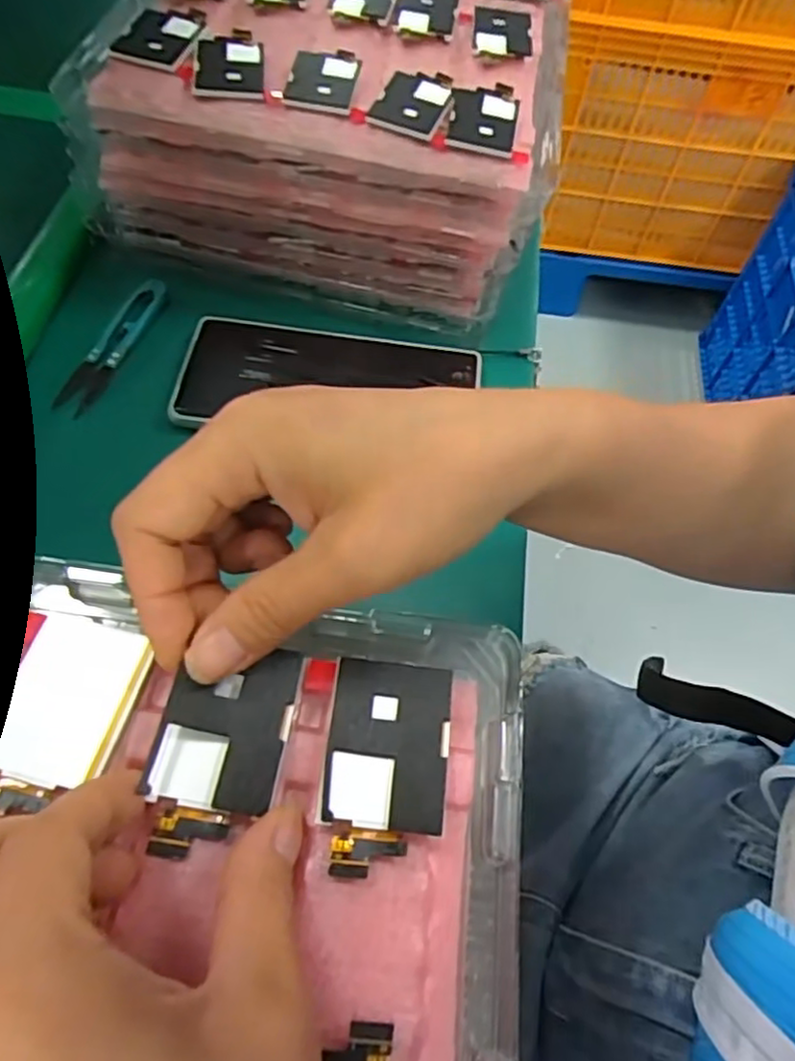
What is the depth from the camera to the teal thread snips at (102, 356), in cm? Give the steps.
Edge pixels: (164, 286), (73, 416)
Physical size across the view ~ 9.1 cm
Size in the image = sqrt((164 - 73)**2 + (416 - 286)**2) = 159 px
Focal length ~ 660 px
Distance from the camera = focal length * physical size / size in the image = 660 * 9.1 / 159 = 37.8 cm
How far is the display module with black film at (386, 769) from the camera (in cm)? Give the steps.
Edge pixels: (381, 662), (365, 877)
Physical size across the view ~ 6.1 cm
Size in the image = sqrt((381 - 365)**2 + (877 - 662)**2) = 216 px
Distance from the camera = focal length * physical size / size in the image = 660 * 6.1 / 216 = 18.6 cm
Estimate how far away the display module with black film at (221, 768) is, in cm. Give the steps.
Edge pixels: (301, 655), (151, 855)
Physical size across the view ~ 7.1 cm
Size in the image = sqrt((301 - 151)**2 + (855 - 655)**2) = 250 px
Distance from the camera = focal length * physical size / size in the image = 660 * 7.1 / 250 = 18.7 cm
